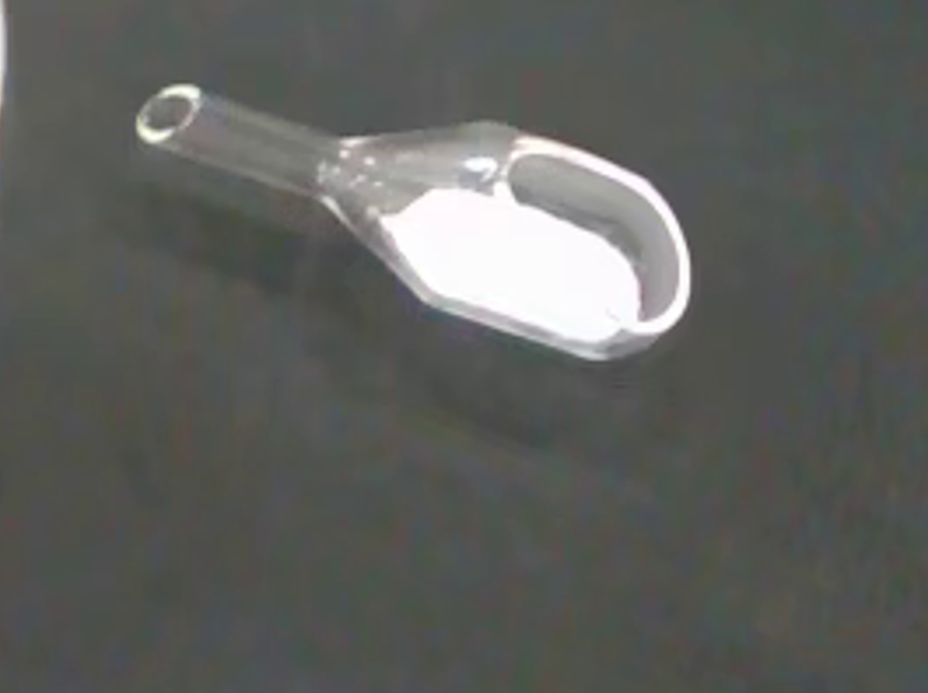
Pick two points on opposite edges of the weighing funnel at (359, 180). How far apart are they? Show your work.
Physical size ≈ 10.9 cm
Edge pixels: (140, 107), (688, 290)
Size in the image = √((688 - 140)² + (290 - 107)²) = 578 px
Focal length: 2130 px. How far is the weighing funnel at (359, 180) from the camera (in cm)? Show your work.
Distance from the camera = focal length × physical size / size in the image = 2130 × 10.9 / 578 = 40.2 cm
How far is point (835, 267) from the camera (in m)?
0.435
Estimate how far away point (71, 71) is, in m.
0.400
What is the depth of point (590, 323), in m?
0.403
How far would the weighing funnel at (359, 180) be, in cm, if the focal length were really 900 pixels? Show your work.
Distance from the camera = focal length × physical size / size in the image = 900 × 10.9 / 578 = 17.0 cm
